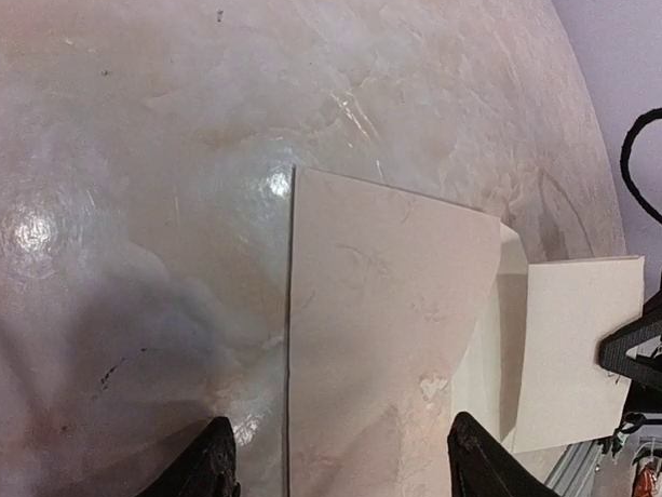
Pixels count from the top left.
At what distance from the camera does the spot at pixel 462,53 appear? roughly 0.205m
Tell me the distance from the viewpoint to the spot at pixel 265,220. roughly 0.115m
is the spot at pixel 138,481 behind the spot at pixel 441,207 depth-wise no
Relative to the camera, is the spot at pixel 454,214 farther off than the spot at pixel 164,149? yes
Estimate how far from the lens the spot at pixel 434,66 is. roughly 0.182m
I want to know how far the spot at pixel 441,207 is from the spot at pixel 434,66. roughly 0.081m
